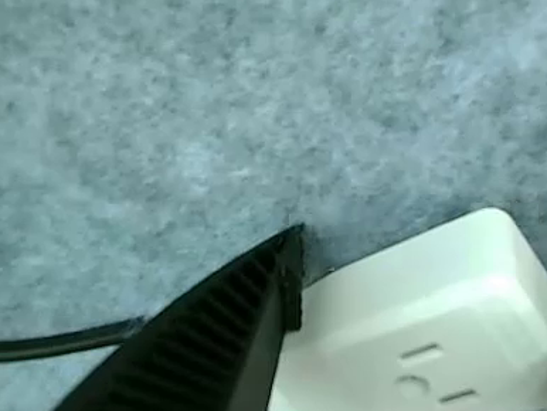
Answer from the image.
The camera sees point (245, 303) at a depth of 11cm.
In this image, the depth of point (315, 34) is roughly 10cm.
In camera coordinates, point (179, 250) has a depth of 12cm.
The scene depth at point (150, 67) is 11cm.
The distance from the camera to point (489, 277) is 10cm.
